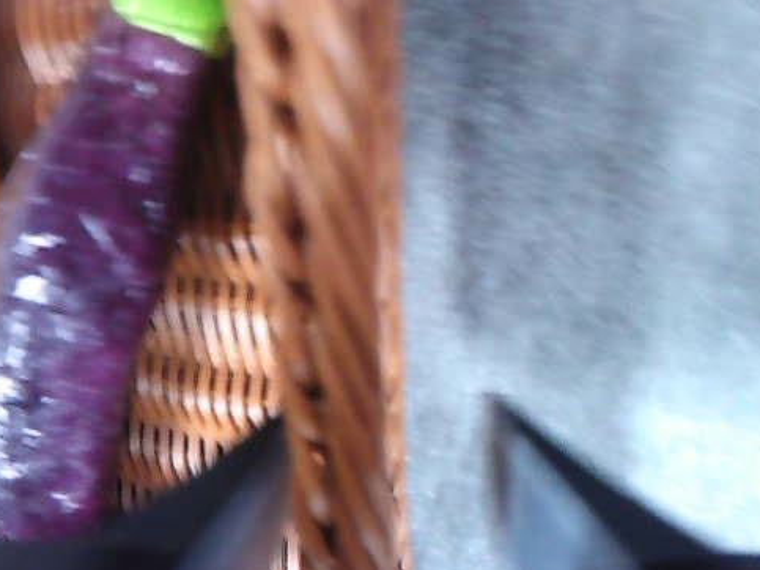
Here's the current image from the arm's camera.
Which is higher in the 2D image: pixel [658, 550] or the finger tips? the finger tips
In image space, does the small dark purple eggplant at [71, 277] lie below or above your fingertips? above
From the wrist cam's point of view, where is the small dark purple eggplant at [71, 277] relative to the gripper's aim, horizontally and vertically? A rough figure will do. left 6 centimetres, then up 3 centimetres
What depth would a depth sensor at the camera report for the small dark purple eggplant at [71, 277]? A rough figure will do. approx. 13 centimetres
